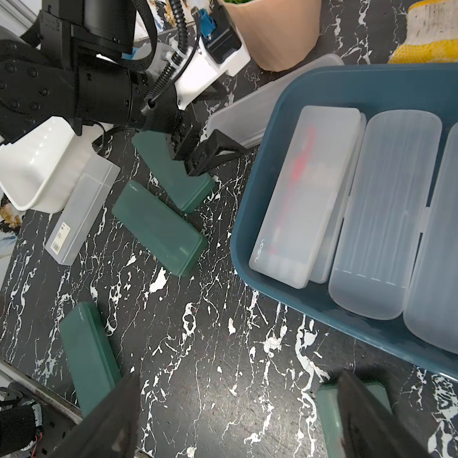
**Along the approach axis only, how far from the fingertips to the tan plant pot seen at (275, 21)?**
about 35.2 cm

**Before grasping the tan plant pot, what lateral and vertical alignment move is needed?**
right: 4.3 cm; up: 16.5 cm

